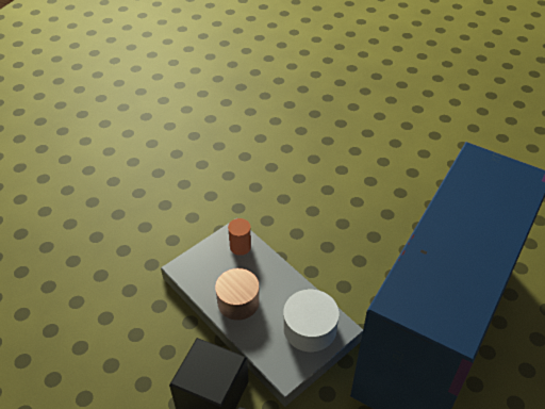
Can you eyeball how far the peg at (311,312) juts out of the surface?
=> 0.016 metres
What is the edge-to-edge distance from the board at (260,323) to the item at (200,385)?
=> 0.005 metres
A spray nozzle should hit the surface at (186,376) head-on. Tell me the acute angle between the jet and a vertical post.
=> 0°
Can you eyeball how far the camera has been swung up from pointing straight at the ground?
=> 42°
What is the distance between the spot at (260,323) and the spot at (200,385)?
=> 0.055 metres
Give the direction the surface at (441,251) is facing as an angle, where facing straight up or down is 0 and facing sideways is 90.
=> 0°
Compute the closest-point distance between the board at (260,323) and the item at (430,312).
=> 0.009 metres
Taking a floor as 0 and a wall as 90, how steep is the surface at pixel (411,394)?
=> 90°
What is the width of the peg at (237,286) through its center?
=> 0.023 metres
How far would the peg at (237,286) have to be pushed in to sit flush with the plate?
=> 0.015 metres
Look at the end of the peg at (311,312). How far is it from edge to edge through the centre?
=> 0.029 metres
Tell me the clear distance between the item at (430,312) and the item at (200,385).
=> 0.053 metres
